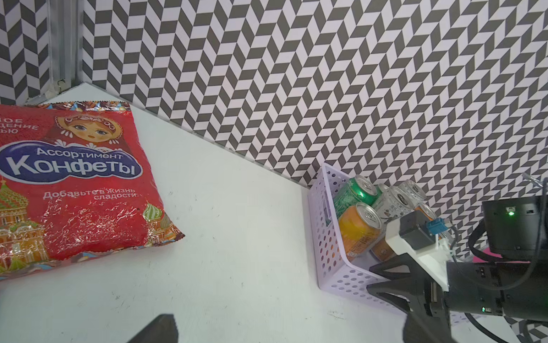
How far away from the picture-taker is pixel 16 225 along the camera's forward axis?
221 mm

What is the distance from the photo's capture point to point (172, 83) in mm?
493

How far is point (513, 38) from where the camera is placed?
1.438 ft

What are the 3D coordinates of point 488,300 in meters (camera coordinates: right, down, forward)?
(0.245, 0.137, 0.258)

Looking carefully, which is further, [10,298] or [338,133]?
[338,133]

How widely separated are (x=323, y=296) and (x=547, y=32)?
23.48 inches

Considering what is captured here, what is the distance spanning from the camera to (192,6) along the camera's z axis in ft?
1.390

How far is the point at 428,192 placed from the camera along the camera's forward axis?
0.637 meters

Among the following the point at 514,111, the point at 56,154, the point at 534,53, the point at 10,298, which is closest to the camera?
the point at 10,298

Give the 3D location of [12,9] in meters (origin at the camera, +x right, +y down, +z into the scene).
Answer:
(-0.358, -0.206, 0.350)

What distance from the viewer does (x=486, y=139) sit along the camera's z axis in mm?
552

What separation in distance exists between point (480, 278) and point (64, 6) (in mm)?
696

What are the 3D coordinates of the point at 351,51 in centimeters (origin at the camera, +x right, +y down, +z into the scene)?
(14.7, -21.0, 45.8)

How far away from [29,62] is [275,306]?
52.3cm

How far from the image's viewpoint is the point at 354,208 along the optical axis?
1.322 feet

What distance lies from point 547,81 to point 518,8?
176 mm

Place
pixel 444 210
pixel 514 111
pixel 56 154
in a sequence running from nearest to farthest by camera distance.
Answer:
1. pixel 56 154
2. pixel 514 111
3. pixel 444 210

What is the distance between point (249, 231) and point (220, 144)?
0.233 meters

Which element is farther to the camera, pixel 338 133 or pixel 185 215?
pixel 338 133

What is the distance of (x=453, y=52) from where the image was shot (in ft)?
1.494

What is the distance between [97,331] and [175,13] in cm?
44.8

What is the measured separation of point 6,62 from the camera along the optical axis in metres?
0.366
